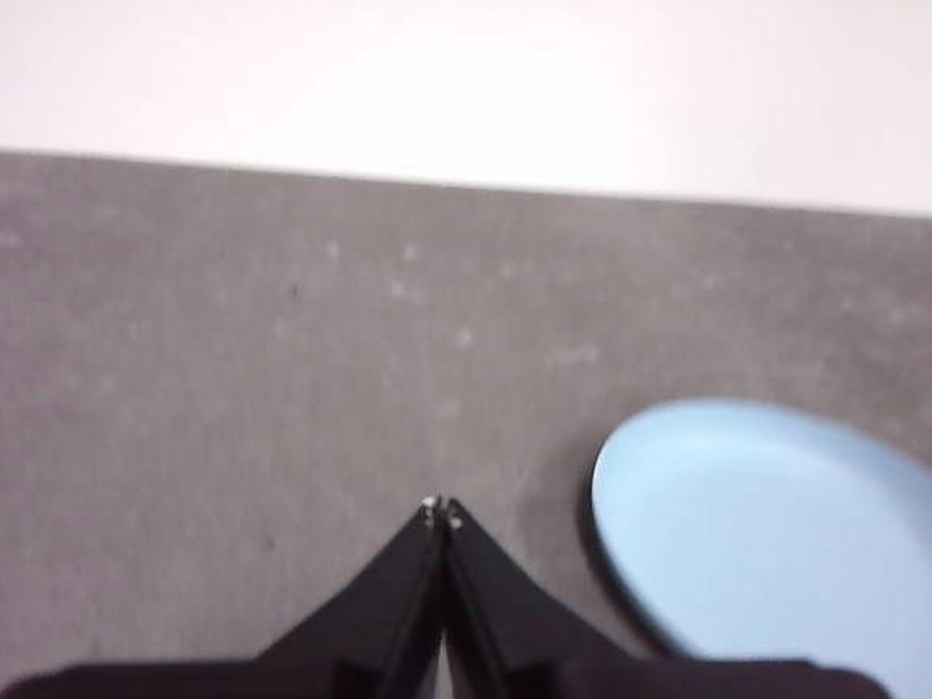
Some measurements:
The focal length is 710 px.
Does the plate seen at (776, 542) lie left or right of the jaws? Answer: It's right for the plate seen at (776, 542).
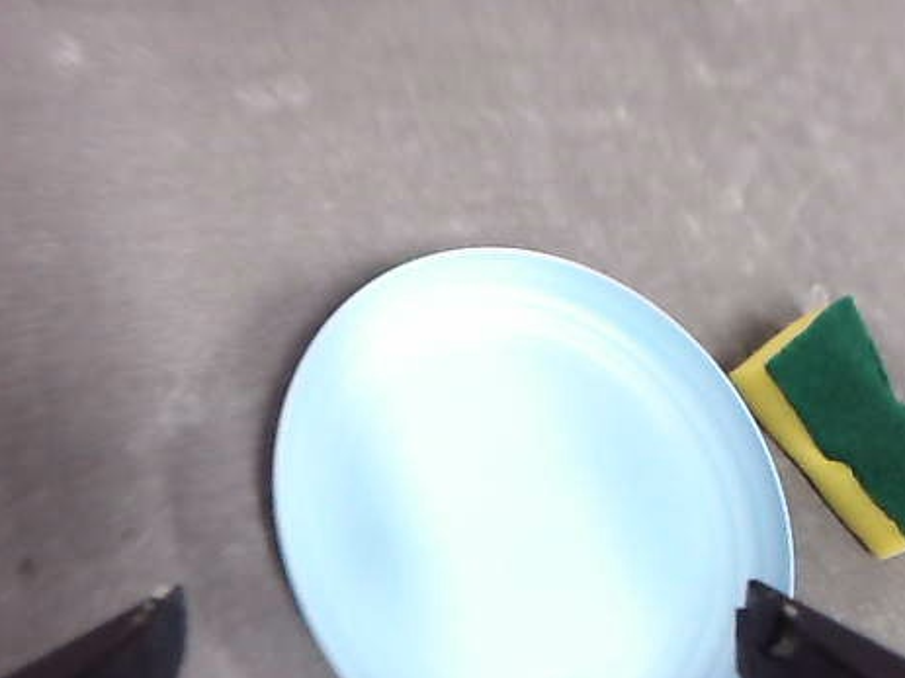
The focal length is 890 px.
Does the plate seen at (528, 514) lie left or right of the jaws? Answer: It's right for the plate seen at (528, 514).
